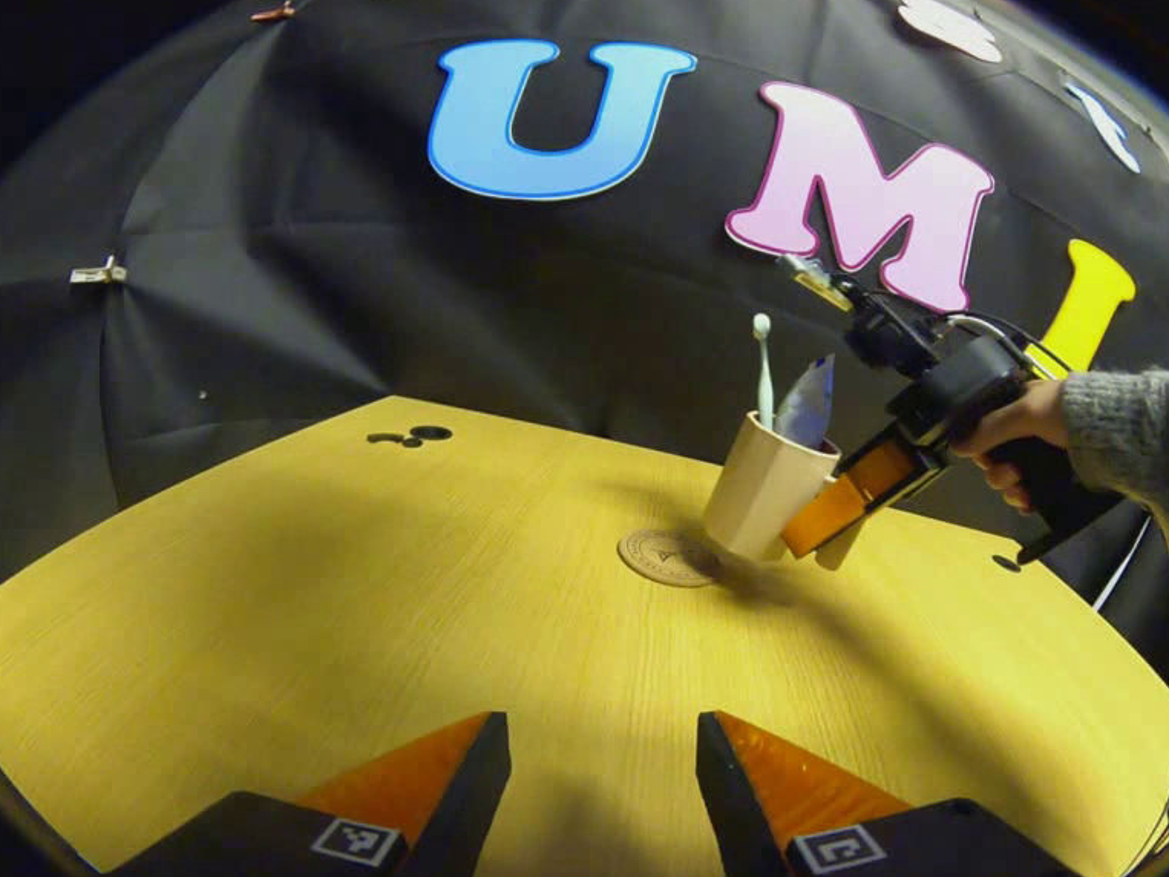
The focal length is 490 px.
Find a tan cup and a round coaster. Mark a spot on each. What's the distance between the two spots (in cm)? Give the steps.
Tan cup: pixel (774, 474), depth ≈ 31.5 cm
Round coaster: pixel (665, 555), depth ≈ 41.6 cm
Difference across the image ≈ 9.6 cm
Depth difference = 41.6 - 31.5 = 10.1 cm
Total distance = sqrt(difference across the image^2 + depth difference^2) = sqrt(9.6^2 + 10.1^2) = 13.9 cm
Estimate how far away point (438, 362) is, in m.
0.64
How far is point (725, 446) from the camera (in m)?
0.67
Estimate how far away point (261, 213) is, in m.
0.44
